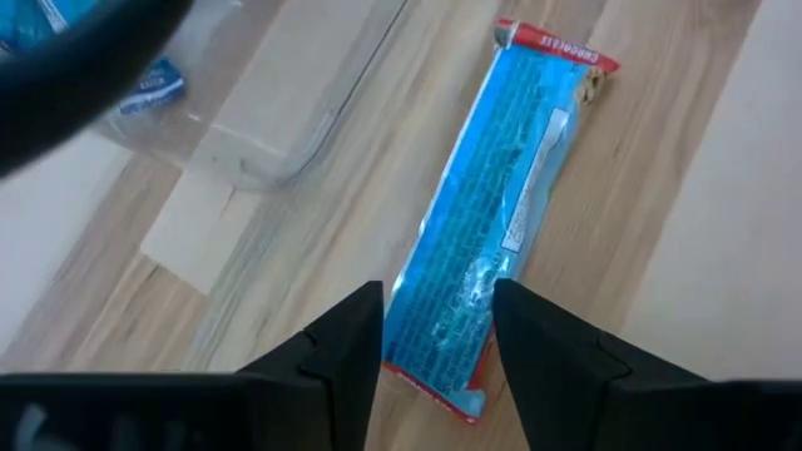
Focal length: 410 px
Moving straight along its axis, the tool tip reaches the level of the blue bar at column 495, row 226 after 1.2 cm.
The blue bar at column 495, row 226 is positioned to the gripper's right.
